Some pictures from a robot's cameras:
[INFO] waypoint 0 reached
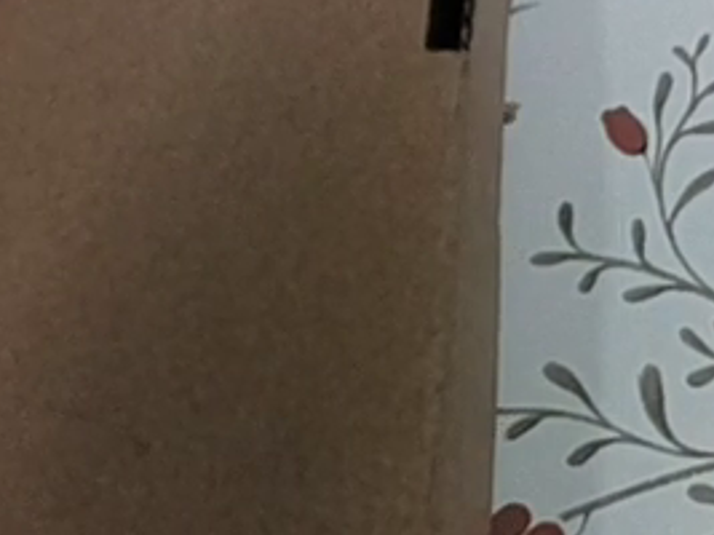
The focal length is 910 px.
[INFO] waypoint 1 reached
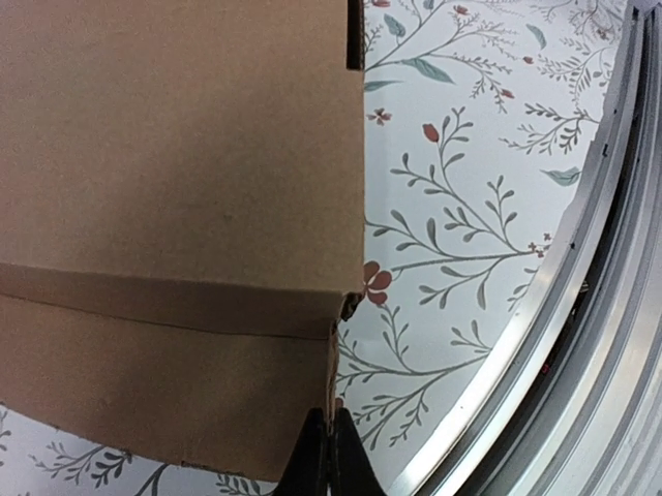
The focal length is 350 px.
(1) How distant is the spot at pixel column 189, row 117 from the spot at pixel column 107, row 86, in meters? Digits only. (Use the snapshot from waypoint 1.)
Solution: 0.042
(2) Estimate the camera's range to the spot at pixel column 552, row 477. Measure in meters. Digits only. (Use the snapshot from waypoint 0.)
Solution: 0.141
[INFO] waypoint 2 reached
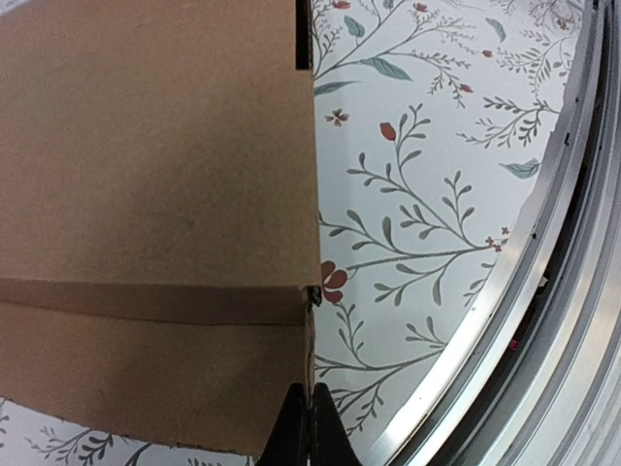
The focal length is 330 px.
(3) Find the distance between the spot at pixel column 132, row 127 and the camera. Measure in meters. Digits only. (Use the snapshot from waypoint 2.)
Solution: 0.101
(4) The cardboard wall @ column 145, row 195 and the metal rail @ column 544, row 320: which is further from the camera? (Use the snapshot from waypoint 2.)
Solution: metal rail
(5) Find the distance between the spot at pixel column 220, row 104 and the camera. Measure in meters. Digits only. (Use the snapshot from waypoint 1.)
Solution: 0.105
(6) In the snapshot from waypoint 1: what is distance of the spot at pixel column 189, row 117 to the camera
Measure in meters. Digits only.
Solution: 0.103
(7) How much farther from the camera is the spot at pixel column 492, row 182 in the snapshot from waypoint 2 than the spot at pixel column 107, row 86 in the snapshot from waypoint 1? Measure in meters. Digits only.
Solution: 0.040
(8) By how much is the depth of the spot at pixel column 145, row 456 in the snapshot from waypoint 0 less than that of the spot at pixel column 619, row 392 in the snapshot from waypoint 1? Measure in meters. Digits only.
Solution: 0.030
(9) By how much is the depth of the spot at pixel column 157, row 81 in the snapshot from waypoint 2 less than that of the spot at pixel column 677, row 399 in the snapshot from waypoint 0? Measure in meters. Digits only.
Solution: 0.035
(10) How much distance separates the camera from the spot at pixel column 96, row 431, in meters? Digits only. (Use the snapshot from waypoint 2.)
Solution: 0.112
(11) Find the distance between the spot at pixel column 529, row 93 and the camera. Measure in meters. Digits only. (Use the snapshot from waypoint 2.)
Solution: 0.163
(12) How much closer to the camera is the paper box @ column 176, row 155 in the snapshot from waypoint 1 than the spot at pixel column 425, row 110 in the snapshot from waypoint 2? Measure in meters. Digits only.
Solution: 0.058
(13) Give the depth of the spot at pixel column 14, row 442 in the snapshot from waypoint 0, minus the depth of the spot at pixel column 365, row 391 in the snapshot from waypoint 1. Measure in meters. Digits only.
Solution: -0.031
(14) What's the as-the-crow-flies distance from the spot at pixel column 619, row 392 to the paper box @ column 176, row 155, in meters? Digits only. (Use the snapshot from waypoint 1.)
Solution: 0.212
